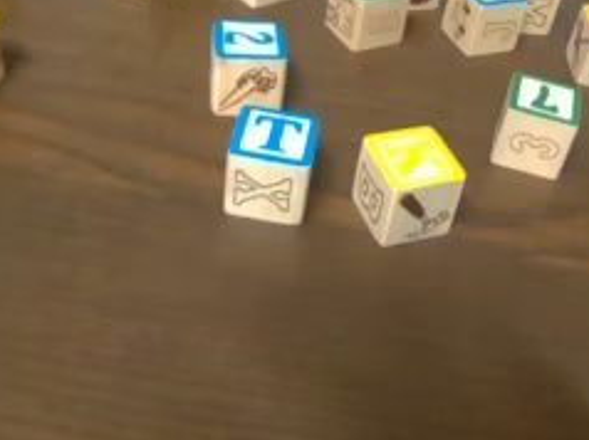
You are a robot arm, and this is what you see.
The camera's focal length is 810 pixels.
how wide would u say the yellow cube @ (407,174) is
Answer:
~4.1 centimetres
